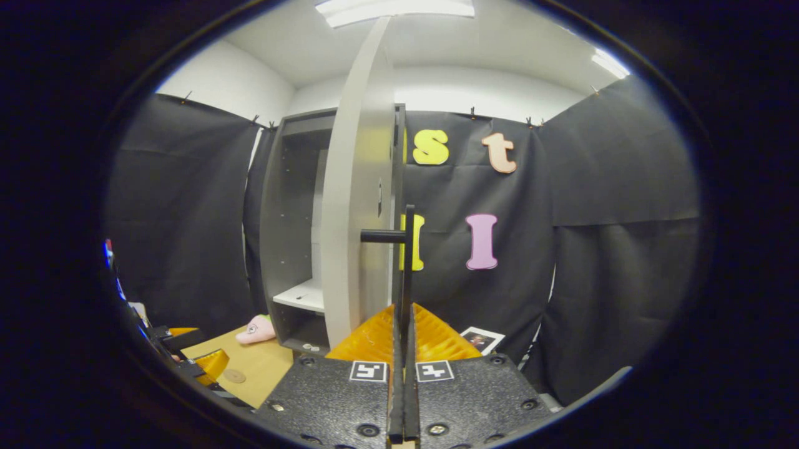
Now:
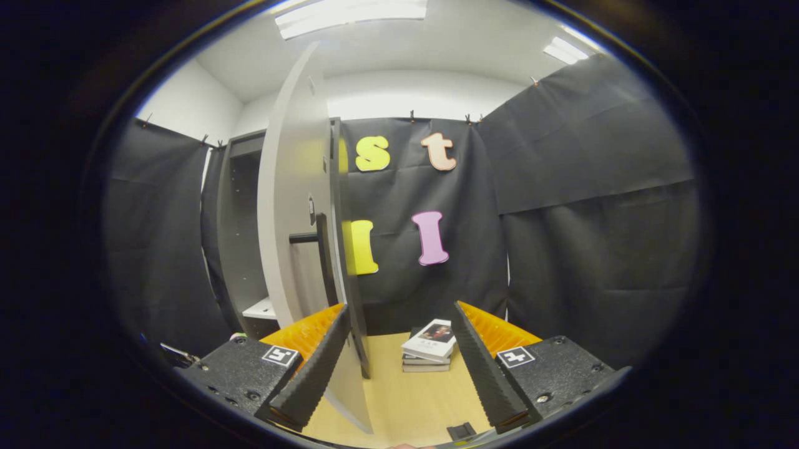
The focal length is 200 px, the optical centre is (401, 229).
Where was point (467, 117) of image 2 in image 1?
[528, 120]
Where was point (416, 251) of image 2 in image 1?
[465, 253]
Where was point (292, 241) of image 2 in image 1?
[365, 238]
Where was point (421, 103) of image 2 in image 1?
[482, 101]
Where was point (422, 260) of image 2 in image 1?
[469, 264]
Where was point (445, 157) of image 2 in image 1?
[505, 159]
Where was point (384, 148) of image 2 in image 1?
[443, 143]
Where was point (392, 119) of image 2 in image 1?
[452, 114]
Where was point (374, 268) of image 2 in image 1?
[420, 266]
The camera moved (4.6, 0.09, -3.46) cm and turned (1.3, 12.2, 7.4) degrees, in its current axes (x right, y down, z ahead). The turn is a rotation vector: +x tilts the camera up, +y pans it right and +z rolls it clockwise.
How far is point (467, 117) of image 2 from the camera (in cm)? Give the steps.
In image 1: (528, 120)
Lens distortion: too large to triangulate
Depth by eye ≈ 107.5 cm
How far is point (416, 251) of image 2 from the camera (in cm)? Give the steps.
In image 1: (465, 253)
Lens distortion: small
Corrected for the turn = (465, 253) rotated by (-1.3, -12.2, -7.4) degrees = (423, 251)
Parallax in x = 423 - 416 = 7 px, too small to triangulate
Depth by eye ≈ 96.7 cm
